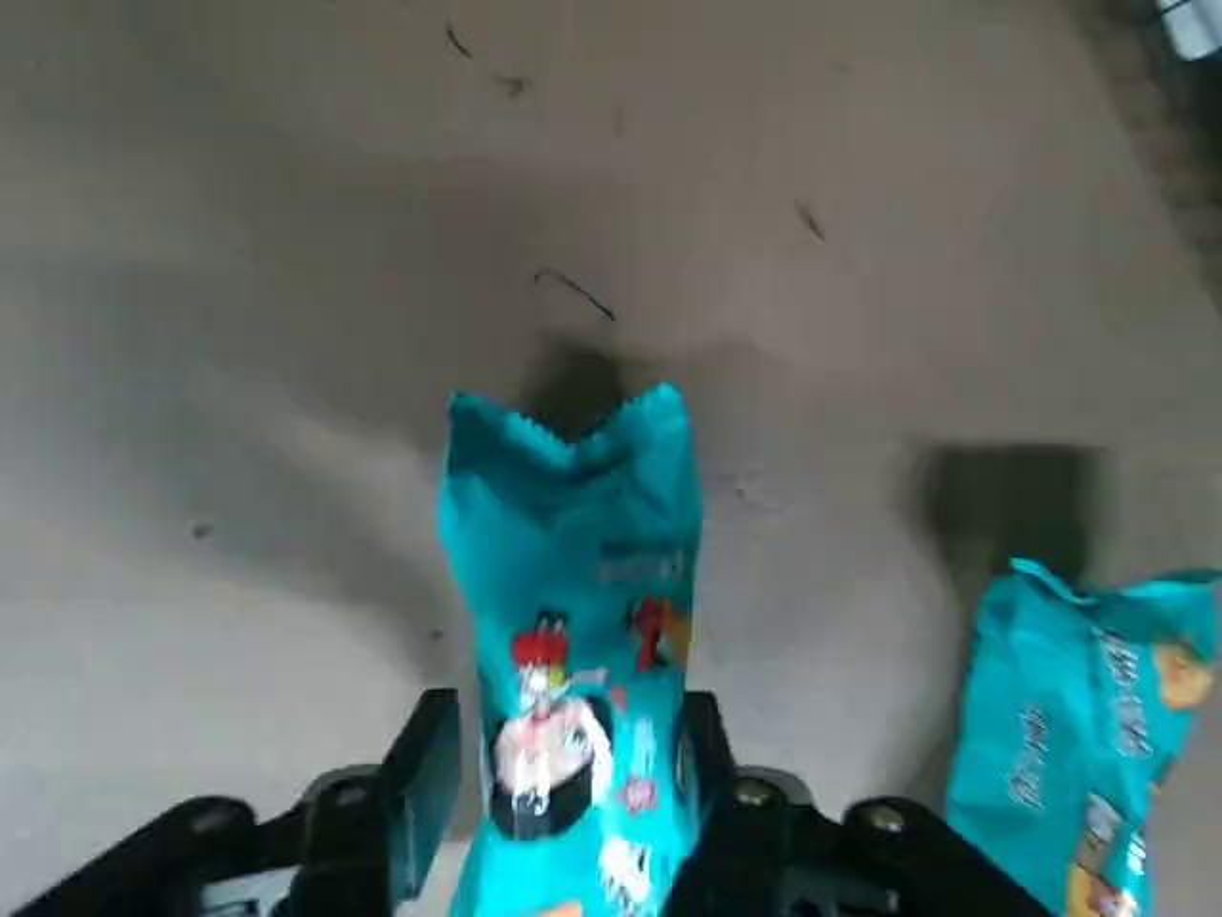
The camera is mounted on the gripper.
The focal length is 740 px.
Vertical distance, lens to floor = 170 mm.
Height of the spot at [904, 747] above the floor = 0 mm.
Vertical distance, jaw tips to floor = 22 mm.
